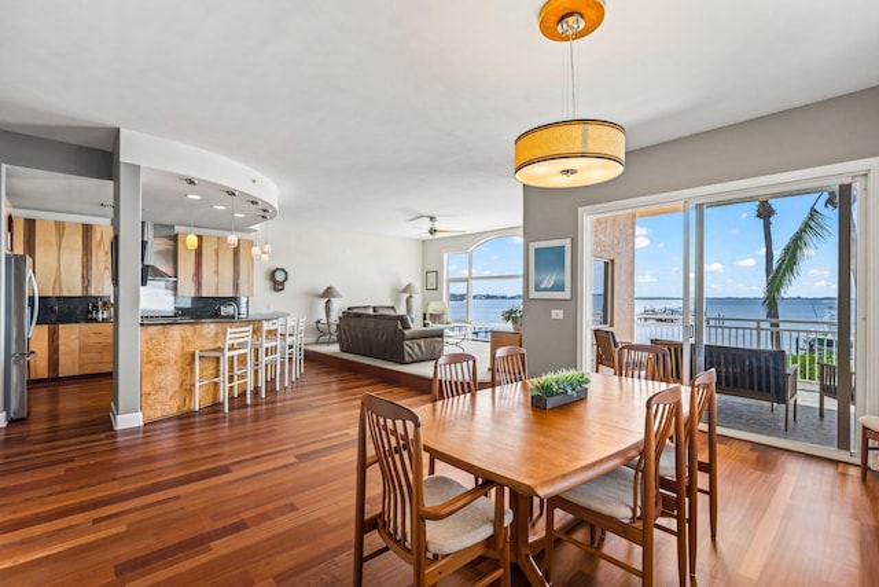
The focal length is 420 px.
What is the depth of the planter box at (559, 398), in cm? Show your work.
Edges: (531, 404), (587, 395)
Physical span ≈ 28.9 cm
Apparent span = √((587 − 531)² + (404 − 395)²) = 57 px
Depth = focal length × physical span / apparent span = 420 × 28.9 / 57 = 212.9 cm
